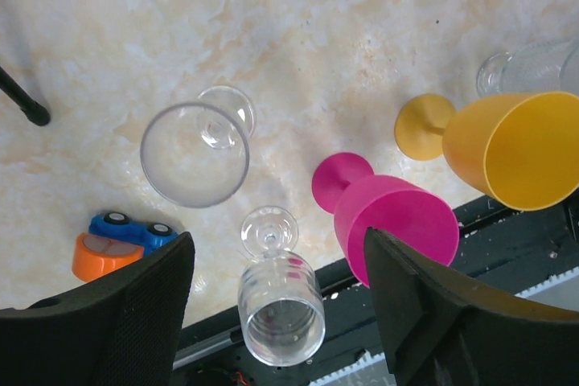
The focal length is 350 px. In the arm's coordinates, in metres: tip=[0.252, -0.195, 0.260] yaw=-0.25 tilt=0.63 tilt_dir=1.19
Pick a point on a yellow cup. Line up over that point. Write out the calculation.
Yellow cup: at (518, 140)
Going straight down, the gripper lands at: (263, 156)
Offset right in the image ≈ 0.201 m
Offset up in the image ≈ 0.030 m
Image right, in the arm's axes = (cos(yaw), sin(yaw)) = (cos(-0.25), sin(-0.25)) = (0.969, -0.247)
Image up, in the arm's axes = (-sin(yaw), cos(yaw)) = (0.247, 0.969)
Move = offset right × image right + offset up × image up = 0.201 × (0.969, -0.247) + 0.030 × (0.247, 0.969) = (0.202, -0.021) m
New position = tip + move = (0.252, -0.195) + (0.202, -0.021) = (0.454, -0.216) m
Distance to move = √(0.202² + (-0.021)²) = 0.203 m
Lined up already (within 0.02 m)? 0.203 ≥ 0.02, so no
